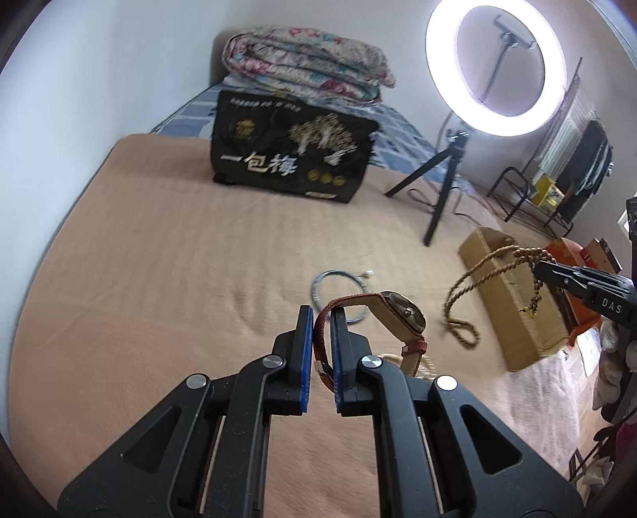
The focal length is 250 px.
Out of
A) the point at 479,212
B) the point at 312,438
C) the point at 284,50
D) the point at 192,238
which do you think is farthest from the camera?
the point at 284,50

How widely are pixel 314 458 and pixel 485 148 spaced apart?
2.303 m

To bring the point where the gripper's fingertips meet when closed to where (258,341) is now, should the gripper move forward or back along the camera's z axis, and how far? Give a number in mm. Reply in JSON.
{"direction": "forward", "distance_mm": 94}

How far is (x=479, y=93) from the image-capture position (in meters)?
0.256

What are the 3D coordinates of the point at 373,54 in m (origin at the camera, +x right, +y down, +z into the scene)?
(0.235, -0.849, 0.771)

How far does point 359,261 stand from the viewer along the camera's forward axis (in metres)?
0.334

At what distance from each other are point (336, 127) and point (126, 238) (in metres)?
0.329

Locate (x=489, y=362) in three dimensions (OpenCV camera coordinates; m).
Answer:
(0.253, 0.162, 0.272)

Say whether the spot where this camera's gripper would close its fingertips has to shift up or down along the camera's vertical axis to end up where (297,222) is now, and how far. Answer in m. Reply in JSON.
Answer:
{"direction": "up", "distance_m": 0.079}

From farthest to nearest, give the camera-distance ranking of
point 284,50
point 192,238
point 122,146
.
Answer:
point 284,50
point 122,146
point 192,238

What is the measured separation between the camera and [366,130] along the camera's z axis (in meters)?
0.327

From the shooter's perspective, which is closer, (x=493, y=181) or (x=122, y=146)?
(x=122, y=146)

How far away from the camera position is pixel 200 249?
274 mm

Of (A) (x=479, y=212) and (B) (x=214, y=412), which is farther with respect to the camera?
(A) (x=479, y=212)

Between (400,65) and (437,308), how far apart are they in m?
1.523

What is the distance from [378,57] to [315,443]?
1205mm

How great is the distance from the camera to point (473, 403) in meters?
0.053

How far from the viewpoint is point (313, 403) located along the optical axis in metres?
0.202

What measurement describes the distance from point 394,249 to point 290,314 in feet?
0.671

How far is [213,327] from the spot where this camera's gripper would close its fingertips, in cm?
14.1

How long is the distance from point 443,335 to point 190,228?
36.6 cm

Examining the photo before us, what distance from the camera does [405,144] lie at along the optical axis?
32.69 inches

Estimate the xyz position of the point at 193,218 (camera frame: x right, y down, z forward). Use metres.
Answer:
(-0.171, -0.048, 0.301)

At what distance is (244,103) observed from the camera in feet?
0.929

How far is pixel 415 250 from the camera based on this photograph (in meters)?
0.388

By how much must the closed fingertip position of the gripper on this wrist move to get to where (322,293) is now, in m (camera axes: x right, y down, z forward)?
(0.005, 0.012, 0.153)

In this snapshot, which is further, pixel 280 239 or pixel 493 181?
pixel 493 181
